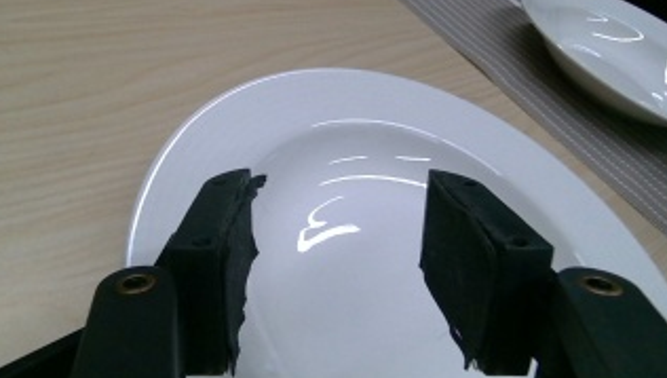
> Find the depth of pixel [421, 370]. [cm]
about 17.5 cm
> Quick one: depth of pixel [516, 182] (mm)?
about 221 mm
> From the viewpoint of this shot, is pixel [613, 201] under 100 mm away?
nope
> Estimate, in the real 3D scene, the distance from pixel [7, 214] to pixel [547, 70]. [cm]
about 40.1 cm
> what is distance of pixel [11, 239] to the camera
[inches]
about 6.3 in
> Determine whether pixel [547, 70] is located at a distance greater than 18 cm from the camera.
yep
